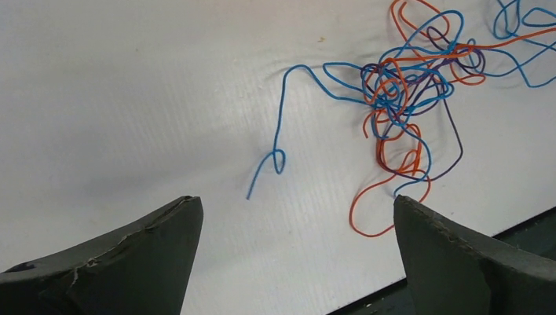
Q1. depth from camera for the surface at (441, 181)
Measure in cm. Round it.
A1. About 29 centimetres.

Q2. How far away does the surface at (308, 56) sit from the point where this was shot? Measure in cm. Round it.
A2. The surface at (308, 56) sits about 25 centimetres away.

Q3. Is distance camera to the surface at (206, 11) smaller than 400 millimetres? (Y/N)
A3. Y

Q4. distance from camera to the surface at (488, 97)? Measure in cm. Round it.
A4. Roughly 29 centimetres from the viewpoint.

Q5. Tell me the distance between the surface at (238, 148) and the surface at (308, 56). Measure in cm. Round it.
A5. Just about 8 centimetres.

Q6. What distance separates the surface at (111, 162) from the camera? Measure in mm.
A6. The surface at (111, 162) sits about 226 millimetres away.

